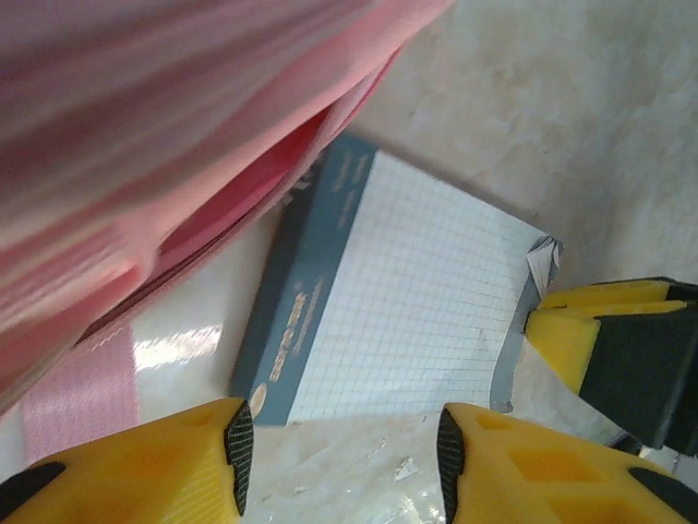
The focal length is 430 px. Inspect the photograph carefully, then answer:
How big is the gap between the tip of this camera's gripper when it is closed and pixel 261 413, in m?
0.05

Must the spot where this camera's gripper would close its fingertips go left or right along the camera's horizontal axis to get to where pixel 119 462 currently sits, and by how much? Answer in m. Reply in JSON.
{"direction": "left", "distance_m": 0.036}

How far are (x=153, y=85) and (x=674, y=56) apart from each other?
29.9 cm

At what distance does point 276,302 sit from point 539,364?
19.9 cm

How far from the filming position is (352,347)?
155 mm

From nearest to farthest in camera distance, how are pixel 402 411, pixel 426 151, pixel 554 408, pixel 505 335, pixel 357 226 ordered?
pixel 357 226 < pixel 426 151 < pixel 402 411 < pixel 505 335 < pixel 554 408

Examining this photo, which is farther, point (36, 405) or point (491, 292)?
point (491, 292)

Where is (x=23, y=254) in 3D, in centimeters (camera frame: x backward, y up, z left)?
(-8.8, 0.2, 6.6)

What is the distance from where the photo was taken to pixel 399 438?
200 millimetres

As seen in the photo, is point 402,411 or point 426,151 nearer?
point 426,151

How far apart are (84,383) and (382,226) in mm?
99

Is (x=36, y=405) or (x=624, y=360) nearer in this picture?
(x=36, y=405)

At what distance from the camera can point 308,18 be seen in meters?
0.11

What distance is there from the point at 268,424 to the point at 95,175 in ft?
0.29

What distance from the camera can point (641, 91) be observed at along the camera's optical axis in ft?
0.79

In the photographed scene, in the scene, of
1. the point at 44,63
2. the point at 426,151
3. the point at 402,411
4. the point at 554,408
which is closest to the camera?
the point at 44,63

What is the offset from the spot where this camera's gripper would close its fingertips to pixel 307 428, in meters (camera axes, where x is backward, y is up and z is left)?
(-0.070, -0.028, 0.014)

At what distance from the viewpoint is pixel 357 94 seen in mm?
128

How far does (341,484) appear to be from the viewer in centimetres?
18.5

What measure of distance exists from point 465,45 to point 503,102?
0.03m

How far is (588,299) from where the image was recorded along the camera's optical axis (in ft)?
0.72

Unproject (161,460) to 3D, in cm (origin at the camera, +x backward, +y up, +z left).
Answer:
(-7.0, -3.2, 3.0)

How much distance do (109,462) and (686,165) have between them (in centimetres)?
39.3

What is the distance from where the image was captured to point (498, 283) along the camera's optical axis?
19.5 centimetres

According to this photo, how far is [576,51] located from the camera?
19.5 centimetres

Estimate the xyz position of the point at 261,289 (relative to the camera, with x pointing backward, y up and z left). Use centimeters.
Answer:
(-13.4, -0.8, 2.5)

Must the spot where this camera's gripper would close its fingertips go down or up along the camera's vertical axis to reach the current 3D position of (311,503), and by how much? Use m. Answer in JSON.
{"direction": "down", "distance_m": 0.065}
